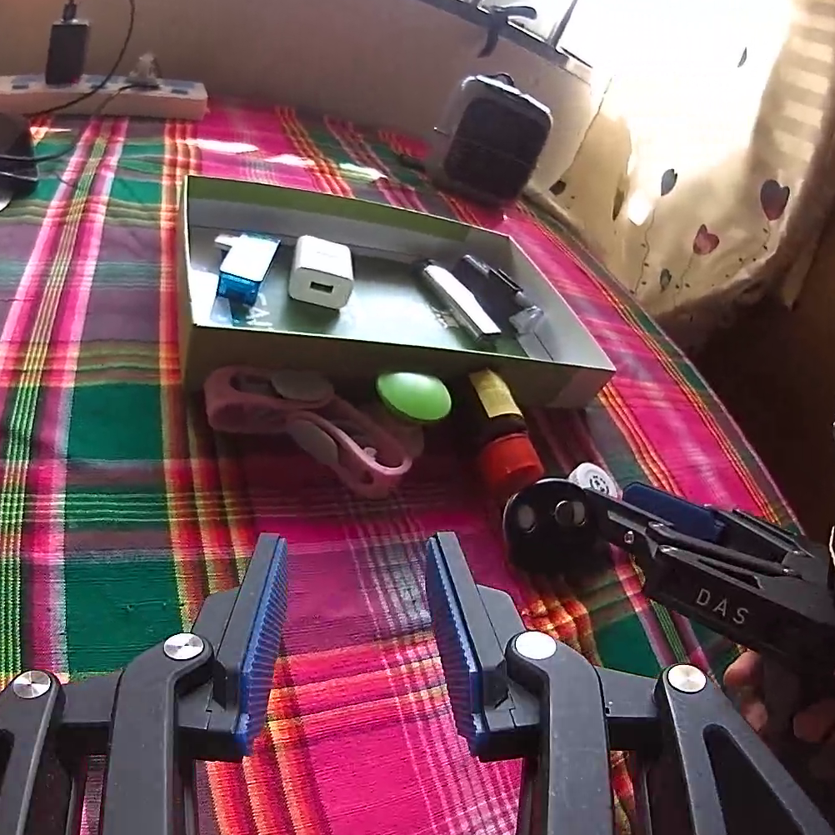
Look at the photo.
Q: Would it be accurate to say the white power strip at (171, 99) is farther from the camera than the white charger?
A: yes
Q: Suppose this picture is shown in an ordinary, unmirrored preview. Does the white charger appear on the left or right side of the white power strip?
A: right
Q: Sweeping your eyes across the image from left to right, which do you reach first, the white charger or the white power strip?
A: the white power strip
Q: Suppose a cable pulls the white charger and the white power strip toward the lens at the same speed. Does the white power strip arrive first?
A: no
